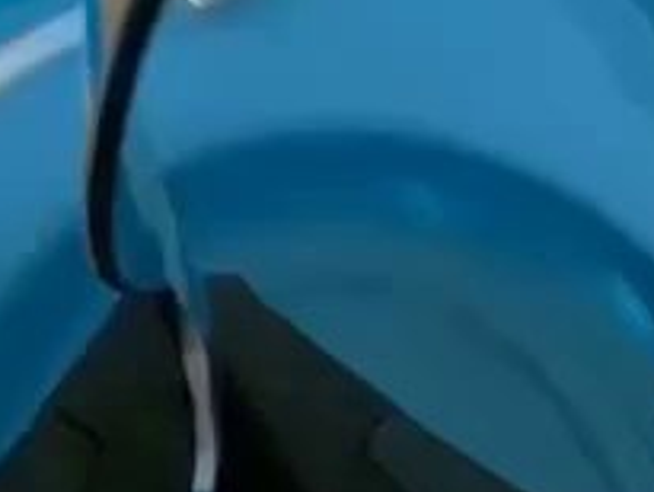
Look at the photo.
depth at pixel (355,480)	7.1 cm
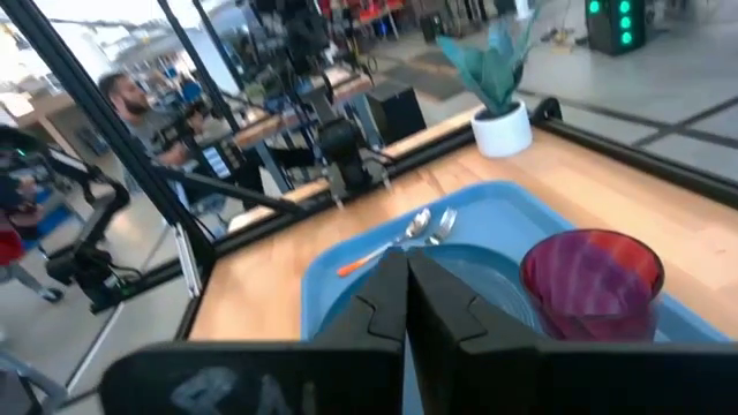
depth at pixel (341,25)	66.2 cm
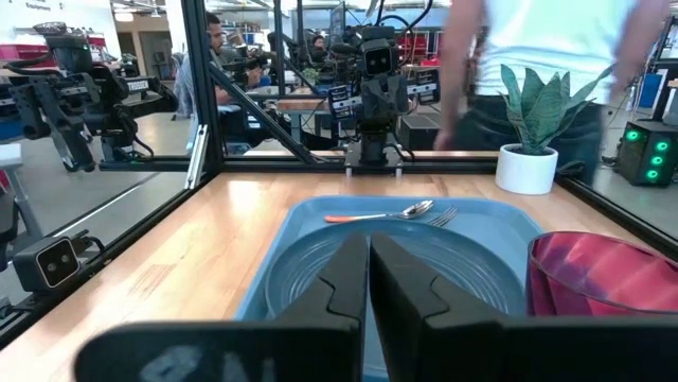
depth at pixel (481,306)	6.4 cm
